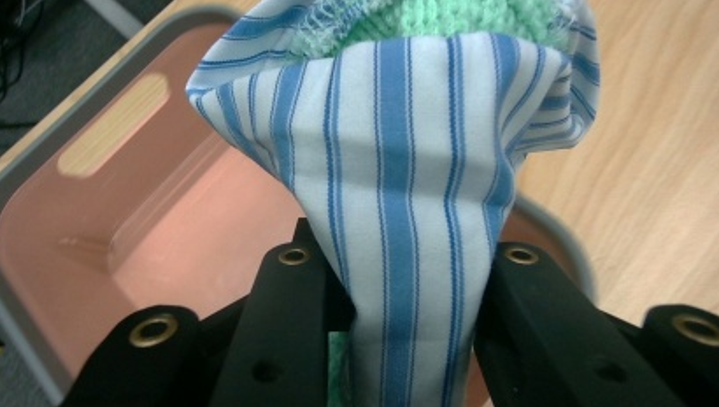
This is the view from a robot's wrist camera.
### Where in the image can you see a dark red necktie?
This photo doesn't show any dark red necktie.

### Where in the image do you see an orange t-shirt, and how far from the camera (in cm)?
I can't see the orange t-shirt here.

